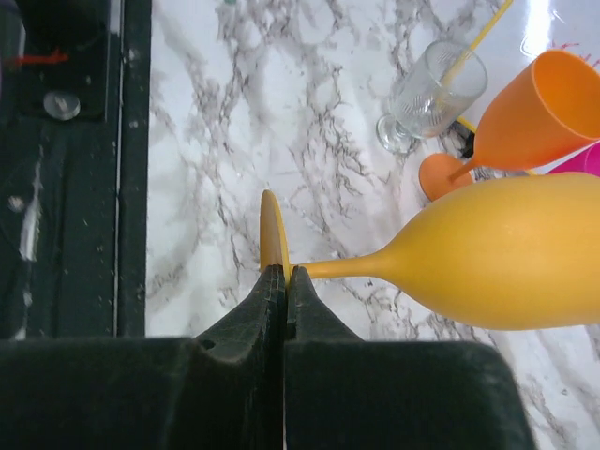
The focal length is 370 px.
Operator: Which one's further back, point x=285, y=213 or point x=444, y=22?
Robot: point x=444, y=22
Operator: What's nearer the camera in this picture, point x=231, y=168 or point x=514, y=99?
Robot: point x=514, y=99
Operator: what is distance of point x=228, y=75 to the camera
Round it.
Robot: 41 cm
